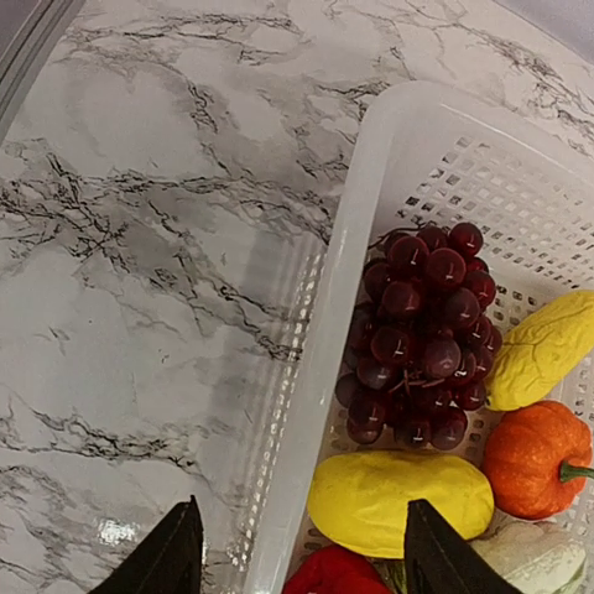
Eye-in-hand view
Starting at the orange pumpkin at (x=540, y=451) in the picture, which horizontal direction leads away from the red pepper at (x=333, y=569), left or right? Right.
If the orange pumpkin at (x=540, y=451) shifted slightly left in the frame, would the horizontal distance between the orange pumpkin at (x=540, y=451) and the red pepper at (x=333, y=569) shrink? Yes.
